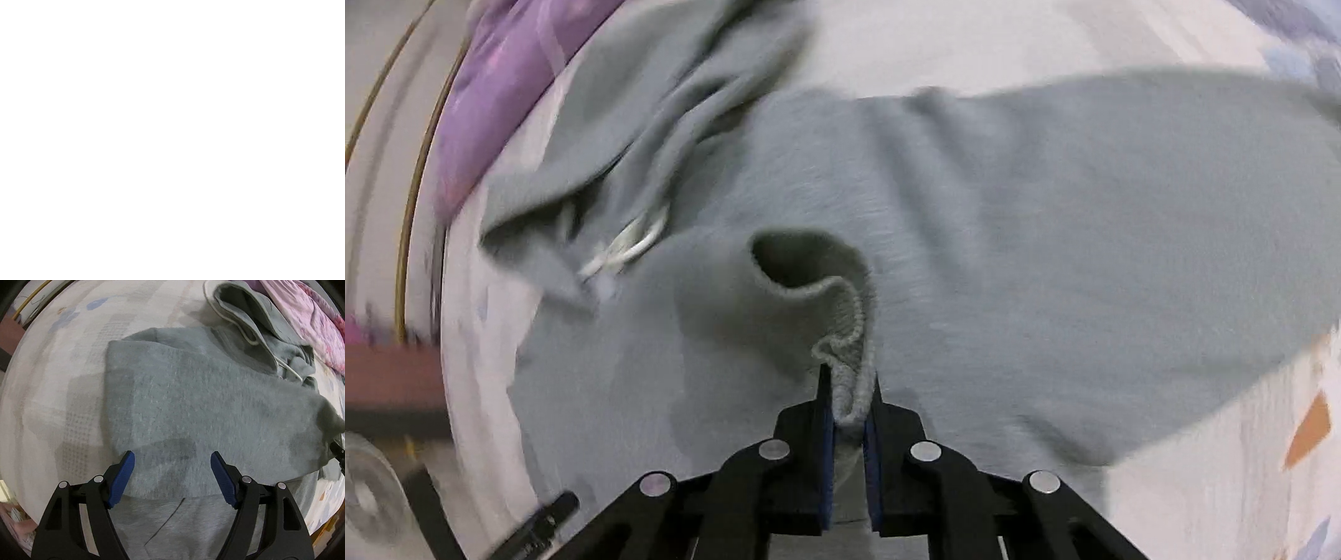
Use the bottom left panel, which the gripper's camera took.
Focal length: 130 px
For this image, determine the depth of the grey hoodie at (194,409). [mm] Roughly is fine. 159
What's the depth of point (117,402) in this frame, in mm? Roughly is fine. 152
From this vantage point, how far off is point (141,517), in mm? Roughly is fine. 143
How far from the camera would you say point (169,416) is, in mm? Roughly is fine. 155
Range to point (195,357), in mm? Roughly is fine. 165
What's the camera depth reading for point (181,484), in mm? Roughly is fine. 146
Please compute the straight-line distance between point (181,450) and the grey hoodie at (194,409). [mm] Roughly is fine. 51
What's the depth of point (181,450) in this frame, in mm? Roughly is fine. 151
